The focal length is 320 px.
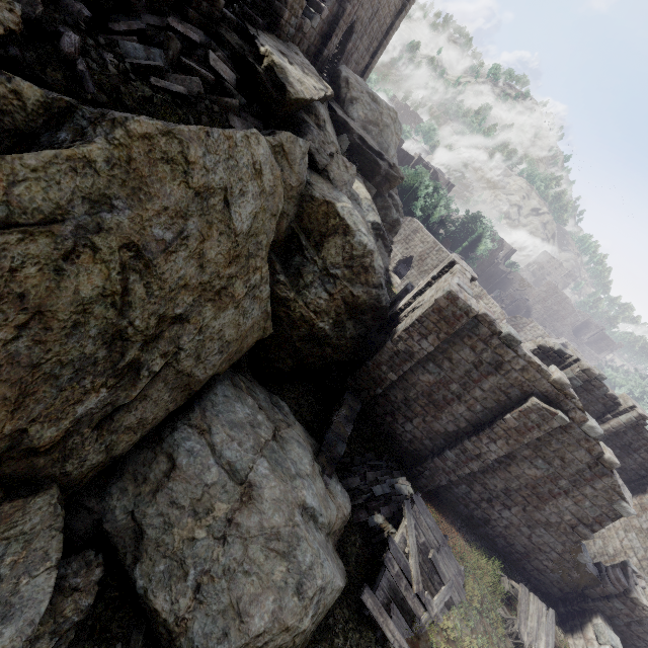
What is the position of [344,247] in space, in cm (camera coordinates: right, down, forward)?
(73, -271, 1147)

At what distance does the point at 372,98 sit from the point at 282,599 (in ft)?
75.7

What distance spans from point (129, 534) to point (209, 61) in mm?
11454

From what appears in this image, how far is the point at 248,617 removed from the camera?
6.38 meters

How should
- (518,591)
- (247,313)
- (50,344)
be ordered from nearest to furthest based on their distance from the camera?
(50,344), (247,313), (518,591)

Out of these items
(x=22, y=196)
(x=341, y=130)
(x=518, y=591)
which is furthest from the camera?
(x=341, y=130)

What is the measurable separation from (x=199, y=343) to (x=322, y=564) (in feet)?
19.3

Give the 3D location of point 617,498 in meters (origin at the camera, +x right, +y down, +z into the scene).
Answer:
(11.13, 6.63, 12.30)

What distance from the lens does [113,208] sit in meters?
5.25

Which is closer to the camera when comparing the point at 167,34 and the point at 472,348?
the point at 167,34

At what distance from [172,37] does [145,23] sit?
97cm

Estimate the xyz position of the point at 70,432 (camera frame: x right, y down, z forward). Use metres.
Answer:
(-4.50, 1.93, 5.75)

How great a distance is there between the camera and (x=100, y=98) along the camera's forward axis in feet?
20.1

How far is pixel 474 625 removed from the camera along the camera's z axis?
11438 millimetres

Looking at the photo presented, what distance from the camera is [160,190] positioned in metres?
5.79

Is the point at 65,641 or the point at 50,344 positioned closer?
the point at 50,344

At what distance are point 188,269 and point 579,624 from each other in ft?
69.7

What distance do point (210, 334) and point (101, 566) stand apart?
4.92 metres

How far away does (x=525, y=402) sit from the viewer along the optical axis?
11.9 m

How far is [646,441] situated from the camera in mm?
19938

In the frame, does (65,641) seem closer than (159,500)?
Yes

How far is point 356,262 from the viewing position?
11.8 metres

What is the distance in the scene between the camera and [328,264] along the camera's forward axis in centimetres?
1159
